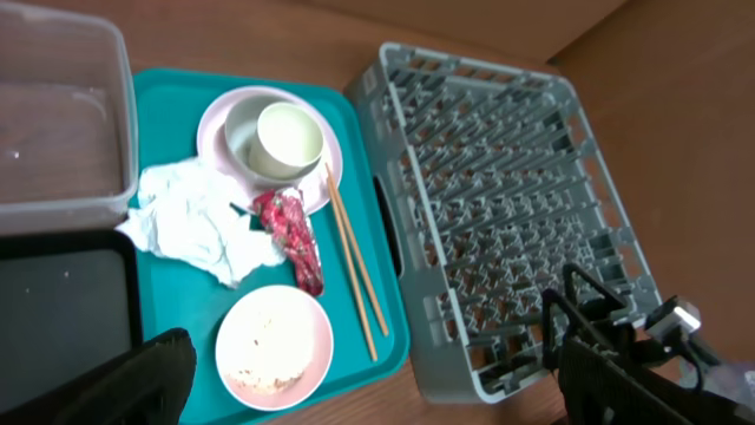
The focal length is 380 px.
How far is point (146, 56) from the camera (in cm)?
46.7
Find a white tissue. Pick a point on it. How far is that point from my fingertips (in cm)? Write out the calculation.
Where the fingertips would meet: pixel (374, 349), depth ~ 9.5 cm
White tissue: pixel (184, 226), depth ~ 38.9 cm
Forward = object depth - fingertip depth = 38.9 - 9.5 = 29.4 cm
Right of the fingertips ~ -19.7 cm
Down from the fingertips ~ -2.1 cm
Distance = sqrt(forward**2 + right**2 + down**2) = sqrt(29.4**2 + (-19.7)**2 + (-2.1)**2) = 35.5 cm
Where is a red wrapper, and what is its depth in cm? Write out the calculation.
Pixel: (278, 207)
Edges: (271, 191), (322, 281)
Apparent span = sqrt((322 - 271)**2 + (281 - 191)**2) = 103 px
True span ~ 12.0 cm
Distance from the camera = focal length * true span / apparent span = 380 * 12.0 / 103 = 44.3 cm
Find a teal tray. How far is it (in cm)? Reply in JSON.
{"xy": [186, 301], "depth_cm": 40.0}
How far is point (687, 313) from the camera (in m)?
0.365
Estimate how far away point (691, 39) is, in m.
0.789
